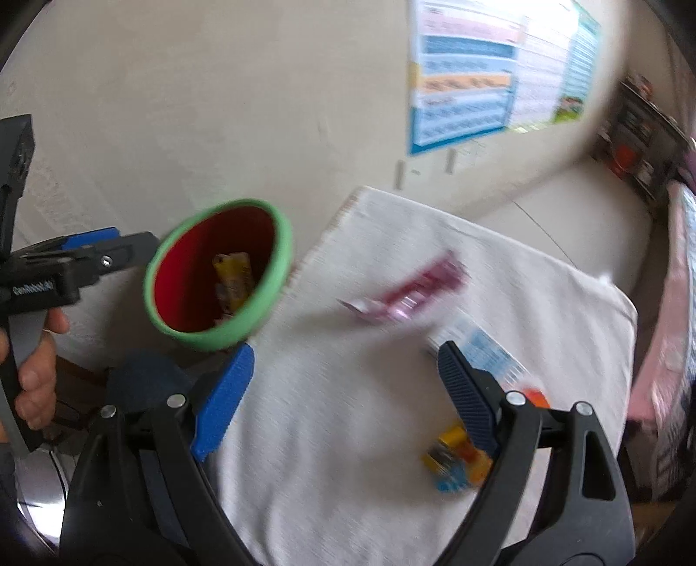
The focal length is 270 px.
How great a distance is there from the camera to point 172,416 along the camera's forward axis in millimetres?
60

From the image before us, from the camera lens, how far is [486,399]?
71 mm

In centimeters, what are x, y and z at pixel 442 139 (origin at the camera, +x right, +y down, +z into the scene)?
(23.3, -32.5, 56.1)

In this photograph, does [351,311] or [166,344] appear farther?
[166,344]

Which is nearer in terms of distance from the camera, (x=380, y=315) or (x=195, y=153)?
(x=380, y=315)

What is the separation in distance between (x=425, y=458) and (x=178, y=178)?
50.1 cm

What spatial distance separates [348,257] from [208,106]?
301mm

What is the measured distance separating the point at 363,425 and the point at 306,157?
426 millimetres

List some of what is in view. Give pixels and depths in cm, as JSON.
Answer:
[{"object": "pink wrapper", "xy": [409, 288], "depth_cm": 29.1}, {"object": "yellow-and-blue wrapper", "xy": [453, 466], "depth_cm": 18.6}, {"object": "poster", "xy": [479, 87], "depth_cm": 46.9}, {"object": "white cloth", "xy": [348, 436], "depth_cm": 23.7}, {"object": "white-and-blue carton", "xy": [487, 353], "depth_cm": 23.3}]

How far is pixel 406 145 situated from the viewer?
1.745 ft

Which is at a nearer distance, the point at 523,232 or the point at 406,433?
the point at 406,433

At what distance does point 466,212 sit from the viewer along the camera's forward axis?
0.886 metres

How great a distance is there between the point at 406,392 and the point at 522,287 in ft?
0.689

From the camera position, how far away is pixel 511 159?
2.518 feet

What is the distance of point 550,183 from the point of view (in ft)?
3.442

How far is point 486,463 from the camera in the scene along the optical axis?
0.540 ft

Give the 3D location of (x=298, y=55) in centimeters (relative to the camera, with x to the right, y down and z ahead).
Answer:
(-7.0, -31.8, 29.2)

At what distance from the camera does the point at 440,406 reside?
244mm
